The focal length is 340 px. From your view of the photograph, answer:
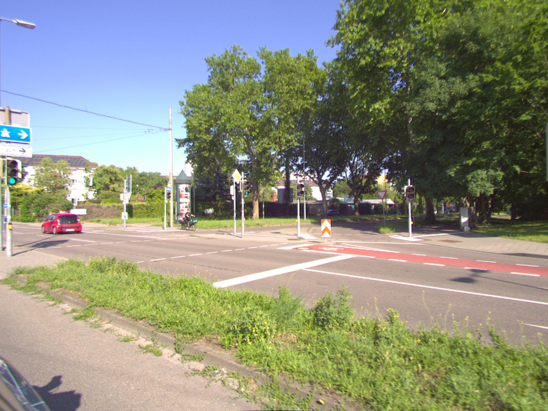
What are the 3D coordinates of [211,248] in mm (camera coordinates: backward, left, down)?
(-14087, 2573, 1723)

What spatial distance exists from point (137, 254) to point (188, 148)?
92.3 ft

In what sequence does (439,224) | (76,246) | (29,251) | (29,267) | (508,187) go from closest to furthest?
(29,267) < (29,251) < (76,246) < (508,187) < (439,224)

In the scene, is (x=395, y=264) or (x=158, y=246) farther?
(x=158, y=246)

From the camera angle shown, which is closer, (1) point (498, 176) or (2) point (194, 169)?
(1) point (498, 176)

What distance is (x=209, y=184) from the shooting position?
56.5 m

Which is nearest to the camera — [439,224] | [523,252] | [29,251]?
[523,252]

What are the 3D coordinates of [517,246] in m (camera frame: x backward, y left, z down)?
(-14.12, -10.18, 1.65)

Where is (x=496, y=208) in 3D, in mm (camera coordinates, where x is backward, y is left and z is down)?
(-24311, -16052, 184)

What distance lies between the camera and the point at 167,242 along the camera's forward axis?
58.3 ft

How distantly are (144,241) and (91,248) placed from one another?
4.15 meters

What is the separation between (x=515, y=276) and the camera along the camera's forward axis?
7785 millimetres

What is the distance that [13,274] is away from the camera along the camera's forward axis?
769cm

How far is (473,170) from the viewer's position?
18.9 meters

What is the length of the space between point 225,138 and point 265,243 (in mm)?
22206

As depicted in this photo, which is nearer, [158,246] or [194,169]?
[158,246]

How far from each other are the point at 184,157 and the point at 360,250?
101 feet

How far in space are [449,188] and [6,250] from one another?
22922 millimetres

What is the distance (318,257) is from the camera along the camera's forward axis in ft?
36.3

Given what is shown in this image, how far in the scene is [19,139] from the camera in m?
11.5

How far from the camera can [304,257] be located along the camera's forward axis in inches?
432

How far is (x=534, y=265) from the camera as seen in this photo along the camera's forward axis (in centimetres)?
959

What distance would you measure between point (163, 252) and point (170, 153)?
68.5ft
